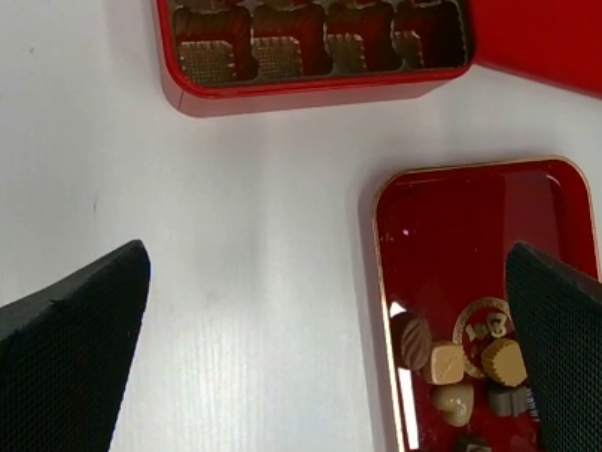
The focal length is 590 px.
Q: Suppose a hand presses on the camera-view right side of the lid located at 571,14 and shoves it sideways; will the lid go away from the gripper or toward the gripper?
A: Toward the gripper
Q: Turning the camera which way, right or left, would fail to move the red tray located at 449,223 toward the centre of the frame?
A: Left
